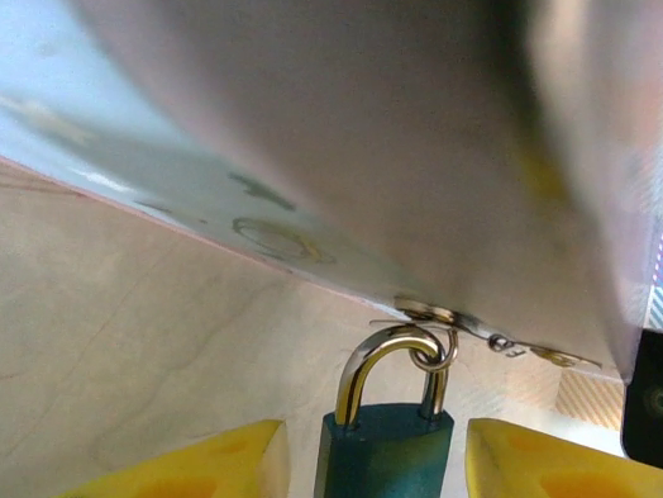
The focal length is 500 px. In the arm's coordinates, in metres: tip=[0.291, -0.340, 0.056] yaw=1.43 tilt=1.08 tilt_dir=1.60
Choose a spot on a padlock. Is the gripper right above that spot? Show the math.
Padlock: at (382, 480)
Going straight down, the gripper lands at: (376, 442)
Gap right in the picture ≈ -0.006 m
Gap up in the picture ≈ -0.002 m
Picture right, in the arm's axes = (cos(yaw), sin(yaw)) = (cos(1.43), sin(1.43)) = (0.140, 0.990)
Picture up, in the arm's axes = (-sin(yaw), cos(yaw)) = (-0.990, 0.140)
Move = gap right × picture right + gap up × picture up = -0.006 × (0.140, 0.990) + (-0.002) × (-0.990, 0.140) = (0.001, -0.006) m
Goal = tip + move = (0.291, -0.340) + (0.001, -0.006) = (0.292, -0.346) m
Length of the move = √(0.001² + (-0.006)²) = 0.006 m
Lined up (within 0.02 m)? 0.006 < 0.02, so yes
